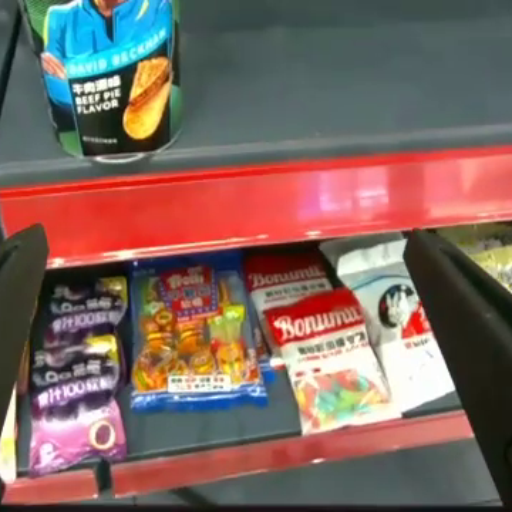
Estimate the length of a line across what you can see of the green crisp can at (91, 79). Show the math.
Actual size ≈ 5.8 cm
Edges: (42, 82), (179, 76)
Size in pixels = √((179 - 42)² + (82 - 76)²) = 137 px
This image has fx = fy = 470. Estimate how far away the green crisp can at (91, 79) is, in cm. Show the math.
Depth = focal length · actual size / size in pixels = 470 · 5.8 / 137 = 19.9 cm
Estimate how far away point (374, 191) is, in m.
0.226
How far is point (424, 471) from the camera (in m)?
0.888
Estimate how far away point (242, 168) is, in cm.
21.7
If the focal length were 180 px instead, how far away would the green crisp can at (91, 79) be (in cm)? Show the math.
Depth = focal length · actual size / size in pixels = 180 · 5.8 / 137 = 7.6 cm
